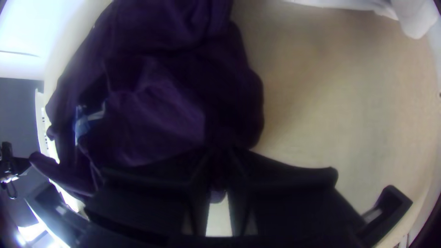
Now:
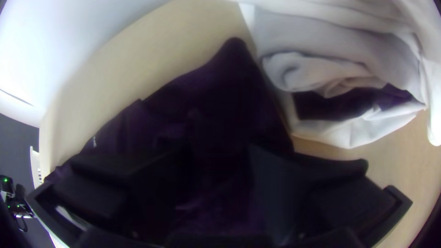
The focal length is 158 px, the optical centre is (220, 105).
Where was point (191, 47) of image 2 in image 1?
out of view
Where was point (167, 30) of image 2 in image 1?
out of view
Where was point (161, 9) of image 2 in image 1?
out of view
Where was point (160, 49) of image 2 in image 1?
out of view
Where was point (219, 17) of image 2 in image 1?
out of view
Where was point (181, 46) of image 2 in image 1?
out of view
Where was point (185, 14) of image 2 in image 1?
out of view
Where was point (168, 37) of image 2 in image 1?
out of view
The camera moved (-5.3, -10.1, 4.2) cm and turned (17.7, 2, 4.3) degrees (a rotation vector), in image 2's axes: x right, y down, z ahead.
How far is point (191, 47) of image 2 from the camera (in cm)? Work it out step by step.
In image 1: out of view, so can't triangulate
Depth by eye: about 17.5 cm
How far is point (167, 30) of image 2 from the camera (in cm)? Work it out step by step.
In image 1: out of view, so can't triangulate
Depth by eye: about 19.6 cm
